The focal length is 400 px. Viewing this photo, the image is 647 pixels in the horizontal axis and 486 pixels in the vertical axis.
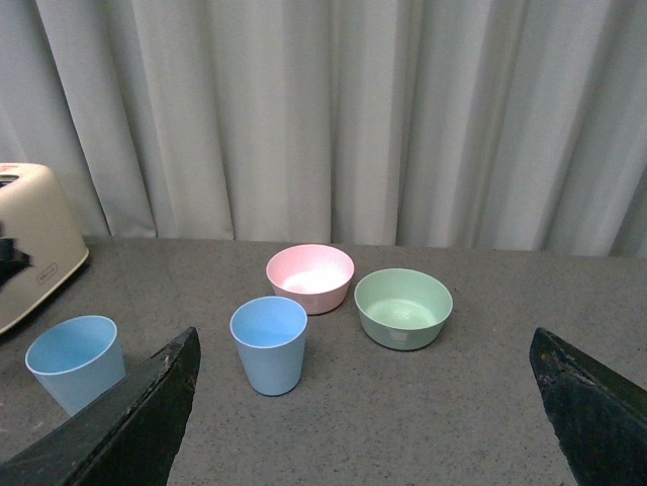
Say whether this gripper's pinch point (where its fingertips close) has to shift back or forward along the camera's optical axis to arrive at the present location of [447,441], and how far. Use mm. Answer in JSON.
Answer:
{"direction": "forward", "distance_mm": 278}

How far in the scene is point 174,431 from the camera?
0.085 m

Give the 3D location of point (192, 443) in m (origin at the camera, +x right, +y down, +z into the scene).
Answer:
(-0.124, 0.185, 0.377)

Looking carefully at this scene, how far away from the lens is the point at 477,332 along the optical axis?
1.665 ft

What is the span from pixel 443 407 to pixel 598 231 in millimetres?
456

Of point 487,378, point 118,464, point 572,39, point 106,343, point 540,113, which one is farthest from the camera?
point 540,113

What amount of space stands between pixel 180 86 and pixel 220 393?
41.2 cm

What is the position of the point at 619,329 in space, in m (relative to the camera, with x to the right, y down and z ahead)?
(0.380, 0.105, 0.513)

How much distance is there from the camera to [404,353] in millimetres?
476

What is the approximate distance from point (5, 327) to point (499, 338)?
61.7 centimetres

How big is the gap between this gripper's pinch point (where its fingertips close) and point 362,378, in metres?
0.367

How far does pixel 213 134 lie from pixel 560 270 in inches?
22.91

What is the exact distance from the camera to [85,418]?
2.68 inches

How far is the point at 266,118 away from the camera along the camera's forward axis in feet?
1.950

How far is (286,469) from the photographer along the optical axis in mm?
356

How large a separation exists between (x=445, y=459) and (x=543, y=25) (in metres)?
0.557

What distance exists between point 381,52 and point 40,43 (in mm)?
473

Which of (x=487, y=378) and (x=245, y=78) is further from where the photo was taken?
(x=245, y=78)

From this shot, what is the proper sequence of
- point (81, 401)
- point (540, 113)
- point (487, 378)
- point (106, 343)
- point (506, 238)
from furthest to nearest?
point (506, 238) → point (540, 113) → point (487, 378) → point (106, 343) → point (81, 401)

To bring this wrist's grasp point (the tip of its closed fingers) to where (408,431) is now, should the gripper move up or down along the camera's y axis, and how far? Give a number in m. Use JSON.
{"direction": "down", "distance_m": 0.155}

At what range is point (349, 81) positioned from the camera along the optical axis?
1.922 feet

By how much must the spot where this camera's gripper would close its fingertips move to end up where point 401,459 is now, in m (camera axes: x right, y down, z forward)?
(0.063, 0.169, 0.263)

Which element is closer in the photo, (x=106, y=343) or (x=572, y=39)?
(x=106, y=343)

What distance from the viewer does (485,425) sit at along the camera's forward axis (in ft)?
1.289

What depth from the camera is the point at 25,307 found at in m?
0.525

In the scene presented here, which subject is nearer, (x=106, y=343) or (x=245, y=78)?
(x=106, y=343)

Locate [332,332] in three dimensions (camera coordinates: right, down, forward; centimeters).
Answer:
(1.0, 10.7, 50.8)
